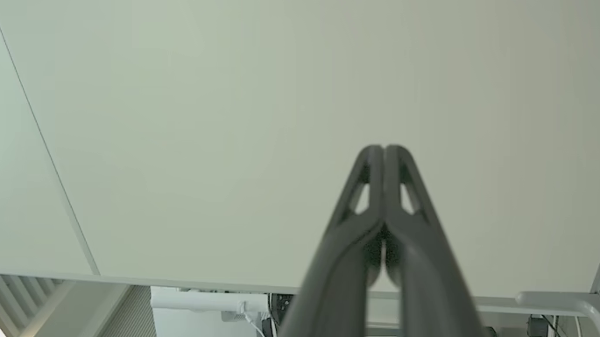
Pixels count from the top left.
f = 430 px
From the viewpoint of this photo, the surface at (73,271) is 44.8 inches away.
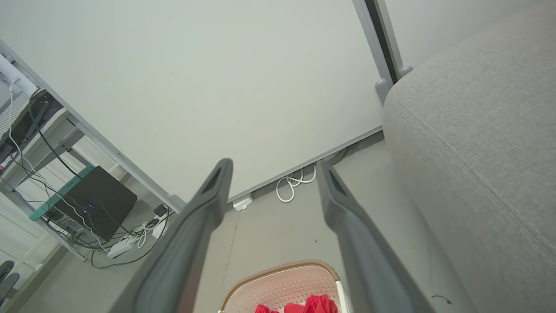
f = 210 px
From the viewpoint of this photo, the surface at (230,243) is 33.9 inches away.
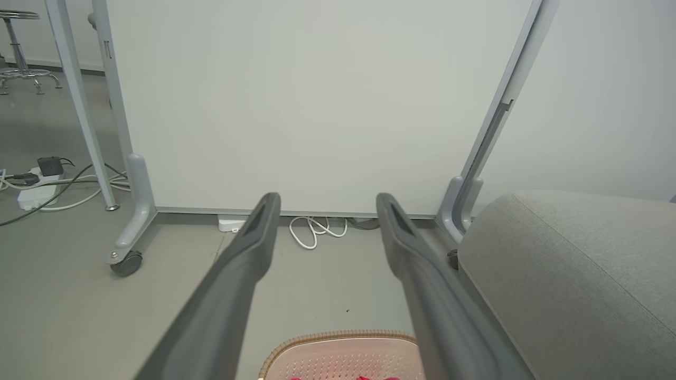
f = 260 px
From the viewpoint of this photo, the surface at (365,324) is 23.7 inches away.
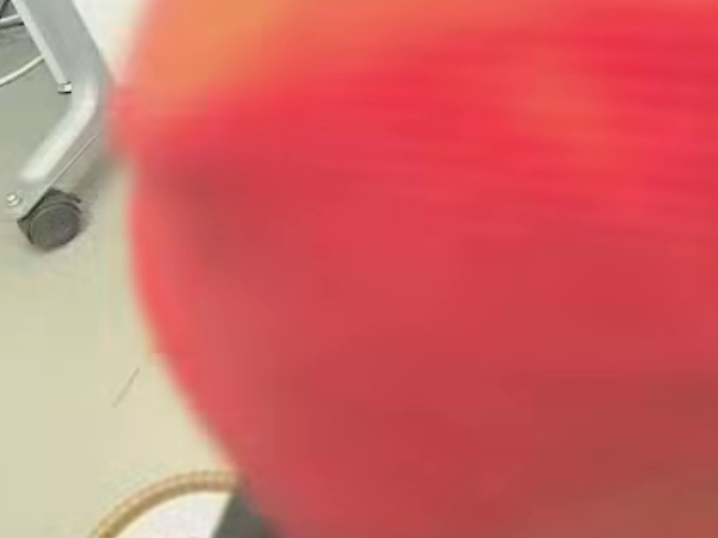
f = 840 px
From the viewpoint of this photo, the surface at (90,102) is 36.8 inches away.
